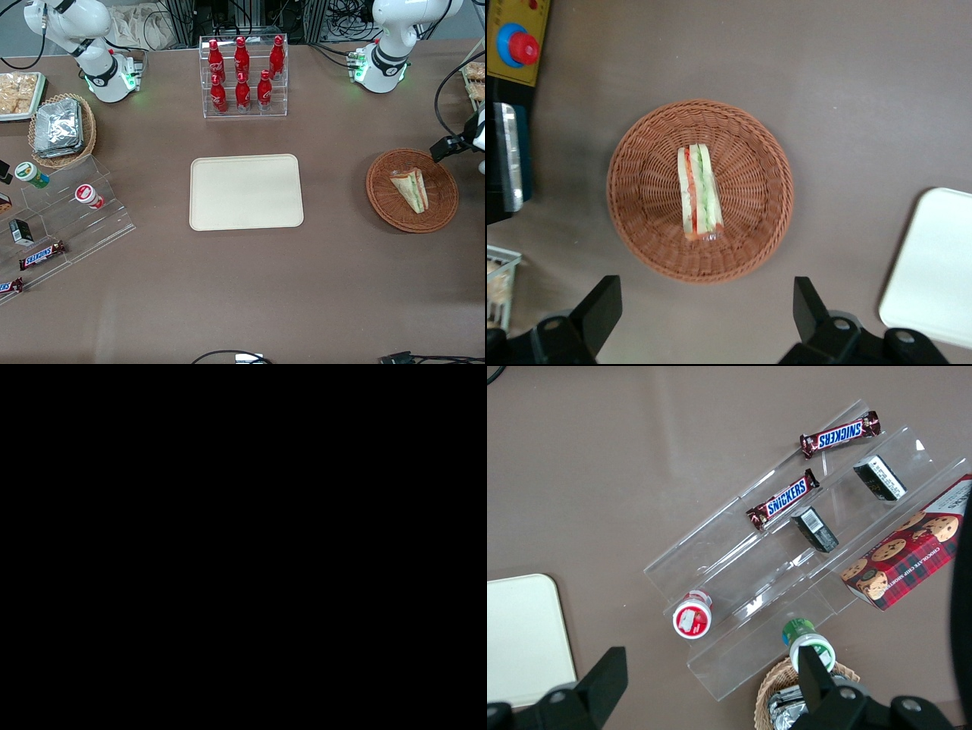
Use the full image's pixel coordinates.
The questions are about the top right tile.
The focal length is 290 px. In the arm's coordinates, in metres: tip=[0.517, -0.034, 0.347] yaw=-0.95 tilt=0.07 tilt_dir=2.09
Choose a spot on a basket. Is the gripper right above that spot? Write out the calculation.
Basket: at (646, 227)
Going straight down, the gripper lands at: (737, 186)
Gap right in the image ≈ -0.159 m
Gap up in the image ≈ -0.072 m
Image right, in the arm's axes = (cos(yaw), sin(yaw)) = (cos(-0.95), sin(-0.95)) = (0.582, -0.813)
Image up, in the arm's axes = (-sin(yaw), cos(yaw)) = (0.813, 0.582)
Move = gap right × image right + gap up × image up = -0.159 × (0.582, -0.813) + (-0.072) × (0.813, 0.582) = (-0.151, 0.087) m
Target = tip + move = (0.517, -0.034) + (-0.151, 0.087) = (0.366, 0.053) m
Distance to move = √((-0.151)² + 0.087²) = 0.174 m
Lined up (within 0.02 m)? 0.174 ≥ 0.02, so no
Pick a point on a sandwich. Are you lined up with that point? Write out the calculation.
Sandwich: at (698, 192)
Going straight down, the gripper lands at: (737, 186)
Gap right in the image ≈ -0.052 m
Gap up in the image ≈ 0.001 m
Image right, in the arm's axes = (cos(yaw), sin(yaw)) = (cos(-0.95), sin(-0.95)) = (0.582, -0.813)
Image up, in the arm's axes = (-sin(yaw), cos(yaw)) = (0.813, 0.582)
Move = gap right × image right + gap up × image up = -0.052 × (0.582, -0.813) + 0.001 × (0.813, 0.582) = (-0.029, 0.043) m
Target = tip + move = (0.517, -0.034) + (-0.029, 0.043) = (0.488, 0.009) m
Distance to move = √((-0.029)² + 0.043²) = 0.052 m
Lined up (within 0.02 m)? 0.052 ≥ 0.02, so no
